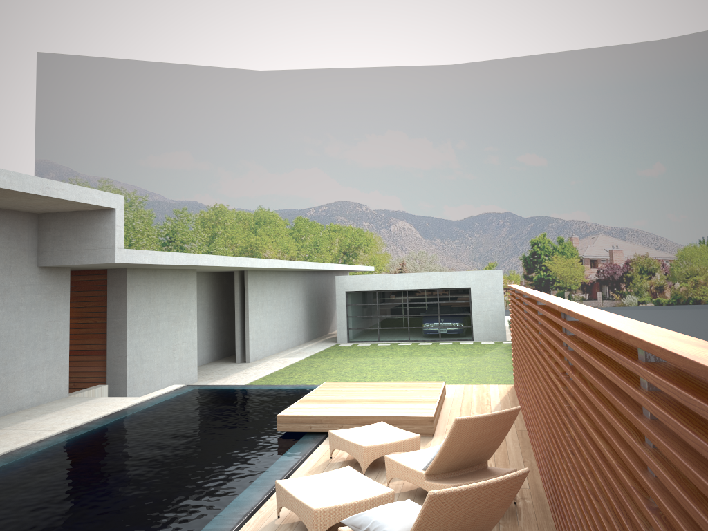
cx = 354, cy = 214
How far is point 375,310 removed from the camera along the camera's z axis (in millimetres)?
25219

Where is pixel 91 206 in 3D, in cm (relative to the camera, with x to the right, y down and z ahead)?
(-427, -13, 995)

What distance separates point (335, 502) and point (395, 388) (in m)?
4.87

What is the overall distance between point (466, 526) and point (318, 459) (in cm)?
343

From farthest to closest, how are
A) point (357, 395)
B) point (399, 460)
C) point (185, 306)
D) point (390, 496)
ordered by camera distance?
point (185, 306), point (357, 395), point (399, 460), point (390, 496)

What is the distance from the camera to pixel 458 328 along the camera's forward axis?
964 inches

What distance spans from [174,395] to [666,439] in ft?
34.3

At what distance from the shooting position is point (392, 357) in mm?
19949

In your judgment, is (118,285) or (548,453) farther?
(118,285)

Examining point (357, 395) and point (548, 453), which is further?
point (357, 395)

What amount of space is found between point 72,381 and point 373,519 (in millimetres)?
11617

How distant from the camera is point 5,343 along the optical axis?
9747 mm

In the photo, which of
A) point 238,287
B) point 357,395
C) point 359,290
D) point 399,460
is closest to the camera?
point 399,460

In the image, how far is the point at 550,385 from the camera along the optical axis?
4467 mm

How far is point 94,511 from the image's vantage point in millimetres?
5370

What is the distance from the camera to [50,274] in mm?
10854

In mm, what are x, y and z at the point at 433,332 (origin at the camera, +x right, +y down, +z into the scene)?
(3221, 4788, 24645)

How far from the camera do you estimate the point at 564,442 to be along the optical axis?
3817mm

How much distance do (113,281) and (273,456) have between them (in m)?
7.80

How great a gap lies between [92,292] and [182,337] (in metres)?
2.76

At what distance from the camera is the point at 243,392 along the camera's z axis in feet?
36.0

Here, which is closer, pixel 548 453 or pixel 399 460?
pixel 548 453

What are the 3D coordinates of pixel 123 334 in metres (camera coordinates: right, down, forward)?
(-4.93, 2.57, 13.07)
